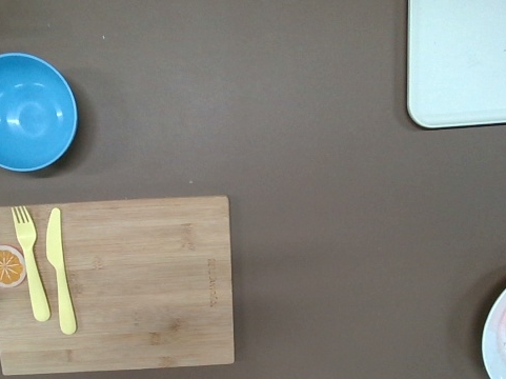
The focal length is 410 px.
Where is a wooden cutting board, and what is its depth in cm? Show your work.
Position in the image: (147, 261)
Endpoints: (109, 201), (117, 369)
Apparent span = √((117 - 109)² + (369 - 201)²) = 168 px
Actual span ≈ 23.8 cm
Distance from the camera = focal length × actual span / apparent span = 410 × 23.8 / 168 = 58.1 cm
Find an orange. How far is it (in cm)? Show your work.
Position in the image: (4, 261)
Endpoints: (4, 245), (4, 286)
Apparent span = 286 - 245 = 41 px
Actual span ≈ 5.6 cm
Distance from the camera = focal length × actual span / apparent span = 410 × 5.6 / 41 = 56.0 cm
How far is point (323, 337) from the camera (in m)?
0.590
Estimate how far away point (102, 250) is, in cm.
54.8
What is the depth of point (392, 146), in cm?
54.9
